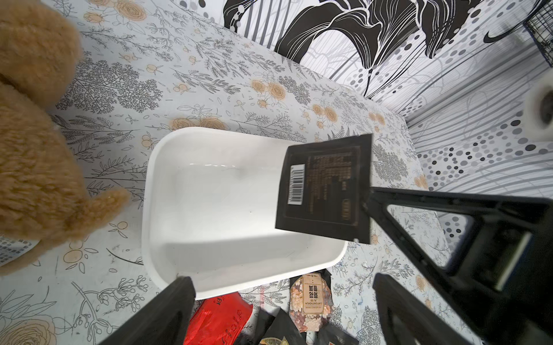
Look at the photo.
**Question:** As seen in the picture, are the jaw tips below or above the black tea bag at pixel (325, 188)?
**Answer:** below

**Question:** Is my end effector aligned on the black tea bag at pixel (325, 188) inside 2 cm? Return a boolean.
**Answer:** false

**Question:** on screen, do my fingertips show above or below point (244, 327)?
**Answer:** above

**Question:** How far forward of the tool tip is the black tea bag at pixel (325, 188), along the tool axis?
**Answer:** around 7.5 cm

